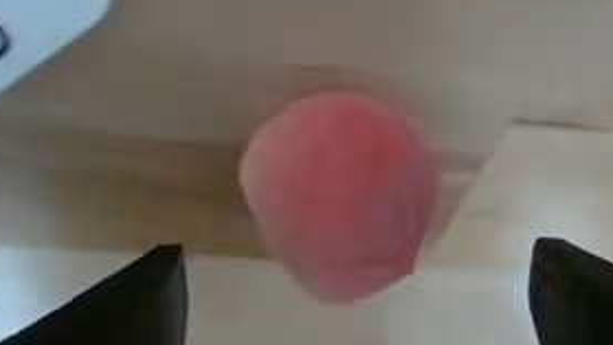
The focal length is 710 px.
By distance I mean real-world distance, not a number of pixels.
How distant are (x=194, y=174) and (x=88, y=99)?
22mm

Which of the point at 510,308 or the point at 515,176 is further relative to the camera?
the point at 510,308

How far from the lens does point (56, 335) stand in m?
0.074

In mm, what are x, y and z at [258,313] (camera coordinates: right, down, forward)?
(-10, 28, 145)

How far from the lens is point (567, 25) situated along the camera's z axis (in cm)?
11.1

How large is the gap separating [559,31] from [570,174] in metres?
0.035

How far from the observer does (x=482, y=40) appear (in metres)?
0.110

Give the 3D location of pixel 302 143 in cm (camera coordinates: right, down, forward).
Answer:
(-0.1, -0.4, 10.0)

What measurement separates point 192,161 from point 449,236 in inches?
2.20

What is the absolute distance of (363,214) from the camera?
99mm

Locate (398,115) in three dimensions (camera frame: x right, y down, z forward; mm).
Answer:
(14, -9, 109)

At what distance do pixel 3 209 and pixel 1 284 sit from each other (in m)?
0.018

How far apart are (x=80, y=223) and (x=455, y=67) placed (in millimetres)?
66

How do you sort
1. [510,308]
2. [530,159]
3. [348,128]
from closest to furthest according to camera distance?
[348,128] → [530,159] → [510,308]

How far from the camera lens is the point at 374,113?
10.4 centimetres

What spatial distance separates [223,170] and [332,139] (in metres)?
0.025

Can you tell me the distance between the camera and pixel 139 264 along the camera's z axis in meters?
0.098

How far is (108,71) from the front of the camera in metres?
0.099

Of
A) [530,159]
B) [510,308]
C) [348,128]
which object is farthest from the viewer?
[510,308]

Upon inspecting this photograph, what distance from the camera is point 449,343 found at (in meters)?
0.170

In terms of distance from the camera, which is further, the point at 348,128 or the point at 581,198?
the point at 581,198

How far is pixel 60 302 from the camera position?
0.130m
